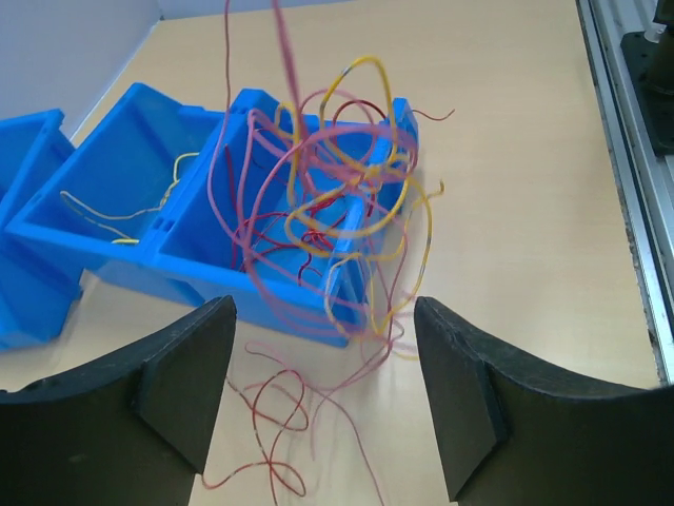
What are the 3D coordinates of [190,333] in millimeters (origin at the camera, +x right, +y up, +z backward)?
(-39, -20, -108)

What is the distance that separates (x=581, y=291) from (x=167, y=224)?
0.34m

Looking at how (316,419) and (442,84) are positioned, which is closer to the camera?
(316,419)

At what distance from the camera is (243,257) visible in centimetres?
40.9

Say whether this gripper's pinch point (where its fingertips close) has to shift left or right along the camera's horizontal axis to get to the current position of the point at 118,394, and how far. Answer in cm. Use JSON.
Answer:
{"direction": "left", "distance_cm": 3.4}

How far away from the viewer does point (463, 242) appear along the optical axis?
1.279 ft

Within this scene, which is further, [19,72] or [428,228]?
[19,72]

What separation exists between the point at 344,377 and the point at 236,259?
0.15m

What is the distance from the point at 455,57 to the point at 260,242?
14.43 inches

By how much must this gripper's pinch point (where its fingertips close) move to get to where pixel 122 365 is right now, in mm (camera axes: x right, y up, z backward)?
(-39, -6, 64)

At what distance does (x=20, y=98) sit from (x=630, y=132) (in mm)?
743

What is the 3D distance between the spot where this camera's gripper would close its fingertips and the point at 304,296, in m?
0.12

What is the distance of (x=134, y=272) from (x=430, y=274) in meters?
0.26

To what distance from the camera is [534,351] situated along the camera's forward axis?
32.5cm

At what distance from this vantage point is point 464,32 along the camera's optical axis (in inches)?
22.62

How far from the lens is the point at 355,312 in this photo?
32.2 centimetres

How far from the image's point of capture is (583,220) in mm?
380

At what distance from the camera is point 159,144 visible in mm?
478

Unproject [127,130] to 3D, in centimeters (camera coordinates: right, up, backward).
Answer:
(-22.5, 13.6, -43.4)

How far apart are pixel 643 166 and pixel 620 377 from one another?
0.728 ft

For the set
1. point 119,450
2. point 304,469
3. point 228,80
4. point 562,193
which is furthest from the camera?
point 228,80

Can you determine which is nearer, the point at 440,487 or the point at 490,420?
the point at 490,420

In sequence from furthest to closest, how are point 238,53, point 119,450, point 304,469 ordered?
point 238,53 > point 304,469 > point 119,450

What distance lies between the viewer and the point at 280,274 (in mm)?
404

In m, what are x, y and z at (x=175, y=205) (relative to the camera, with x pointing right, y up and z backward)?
(-0.132, 0.043, -0.329)

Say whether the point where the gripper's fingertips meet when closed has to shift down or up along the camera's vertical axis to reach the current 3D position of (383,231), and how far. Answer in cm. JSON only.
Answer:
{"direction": "up", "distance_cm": 4.3}

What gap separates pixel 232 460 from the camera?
32.1 centimetres
